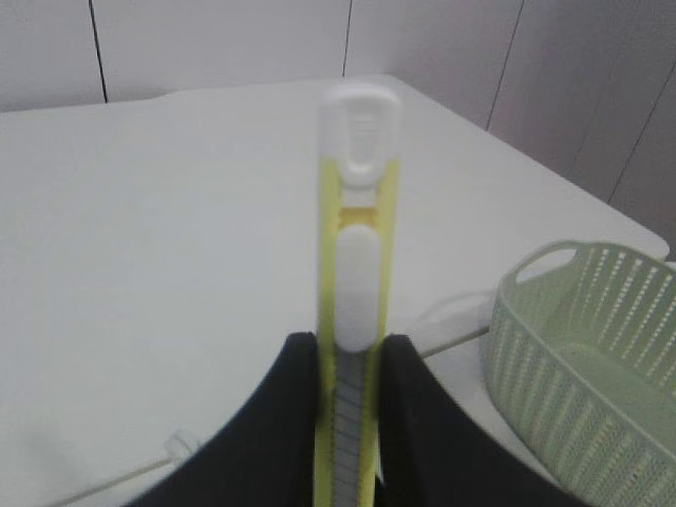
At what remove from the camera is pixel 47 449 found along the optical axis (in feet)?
1.058

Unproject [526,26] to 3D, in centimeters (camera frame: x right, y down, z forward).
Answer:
(38.5, -42.9, 107.4)

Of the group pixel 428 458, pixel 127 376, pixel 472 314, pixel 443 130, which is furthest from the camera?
pixel 443 130

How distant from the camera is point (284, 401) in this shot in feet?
0.288

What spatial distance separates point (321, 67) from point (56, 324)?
0.641 metres

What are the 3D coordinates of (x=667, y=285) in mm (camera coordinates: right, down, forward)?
(241, 37, 385)

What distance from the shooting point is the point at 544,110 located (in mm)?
1263

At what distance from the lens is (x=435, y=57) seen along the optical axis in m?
1.006

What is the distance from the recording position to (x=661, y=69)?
1.378 meters

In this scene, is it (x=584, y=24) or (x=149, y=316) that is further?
(x=584, y=24)

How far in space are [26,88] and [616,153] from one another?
1.488 metres

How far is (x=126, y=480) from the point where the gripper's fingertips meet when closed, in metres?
0.257

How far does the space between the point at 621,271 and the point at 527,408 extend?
146 millimetres

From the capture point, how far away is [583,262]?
1.326ft

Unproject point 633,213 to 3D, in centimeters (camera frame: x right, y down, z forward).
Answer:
(89.2, -6.7, 158.6)

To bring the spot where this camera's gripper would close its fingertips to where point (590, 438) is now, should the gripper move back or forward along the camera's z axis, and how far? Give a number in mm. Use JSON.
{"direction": "forward", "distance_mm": 169}

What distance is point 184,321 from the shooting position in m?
0.419

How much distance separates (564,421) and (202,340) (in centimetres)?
25.9

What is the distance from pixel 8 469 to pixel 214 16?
0.649 metres

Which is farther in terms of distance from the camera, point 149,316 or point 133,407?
point 149,316

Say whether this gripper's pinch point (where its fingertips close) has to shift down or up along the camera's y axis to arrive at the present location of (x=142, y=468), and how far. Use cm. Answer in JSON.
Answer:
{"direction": "down", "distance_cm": 11.0}

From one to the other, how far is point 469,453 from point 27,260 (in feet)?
1.592

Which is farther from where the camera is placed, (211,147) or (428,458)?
(211,147)

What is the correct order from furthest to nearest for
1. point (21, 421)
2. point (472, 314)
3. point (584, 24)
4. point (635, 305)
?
1. point (584, 24)
2. point (472, 314)
3. point (635, 305)
4. point (21, 421)

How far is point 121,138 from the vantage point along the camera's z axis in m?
0.660

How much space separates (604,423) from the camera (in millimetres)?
277

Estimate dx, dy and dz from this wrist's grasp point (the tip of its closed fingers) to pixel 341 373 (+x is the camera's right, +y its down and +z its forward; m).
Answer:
(-0.002, -0.004, -0.015)
